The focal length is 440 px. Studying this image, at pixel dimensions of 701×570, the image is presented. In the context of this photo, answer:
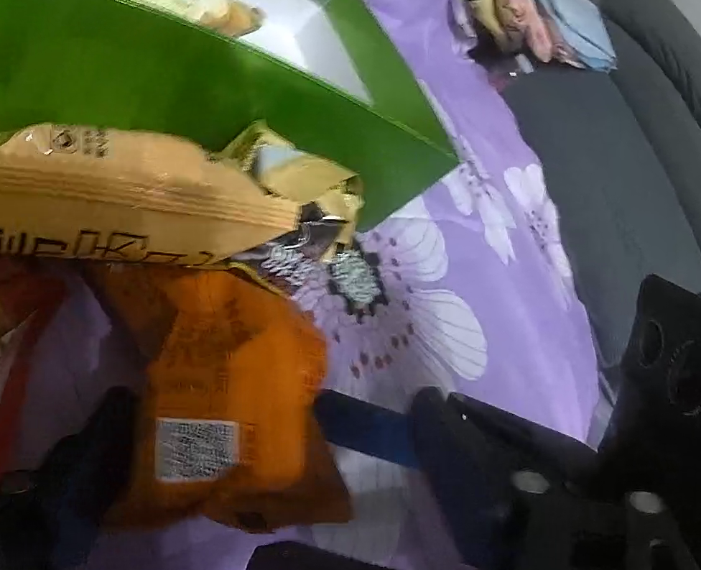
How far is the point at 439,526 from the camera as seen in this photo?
0.612 ft

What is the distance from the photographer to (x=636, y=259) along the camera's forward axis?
0.72 meters

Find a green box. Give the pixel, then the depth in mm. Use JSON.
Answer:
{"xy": [108, 72], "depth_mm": 110}

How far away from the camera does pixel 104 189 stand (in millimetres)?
78

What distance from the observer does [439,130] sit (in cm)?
22.0

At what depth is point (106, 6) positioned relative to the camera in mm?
89

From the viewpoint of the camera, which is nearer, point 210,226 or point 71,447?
point 71,447

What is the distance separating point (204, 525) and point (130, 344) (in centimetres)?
6.1

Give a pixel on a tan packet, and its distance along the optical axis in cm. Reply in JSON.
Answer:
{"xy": [122, 195], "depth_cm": 8.1}

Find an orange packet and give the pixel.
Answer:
(237, 396)

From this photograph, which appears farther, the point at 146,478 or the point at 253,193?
the point at 253,193

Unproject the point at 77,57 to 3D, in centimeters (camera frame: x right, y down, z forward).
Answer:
(-7.8, -6.8, 10.0)

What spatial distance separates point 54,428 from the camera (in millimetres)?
96

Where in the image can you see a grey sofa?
[675,187]

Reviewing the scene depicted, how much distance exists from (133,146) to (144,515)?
83 mm

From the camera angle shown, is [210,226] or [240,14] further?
[240,14]

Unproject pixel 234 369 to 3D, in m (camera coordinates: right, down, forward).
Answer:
(-0.028, 0.020, 0.103)

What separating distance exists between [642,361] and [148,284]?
0.16m

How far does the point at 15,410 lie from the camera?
0.09 meters

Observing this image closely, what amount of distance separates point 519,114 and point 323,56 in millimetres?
569

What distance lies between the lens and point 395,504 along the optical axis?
0.17 m
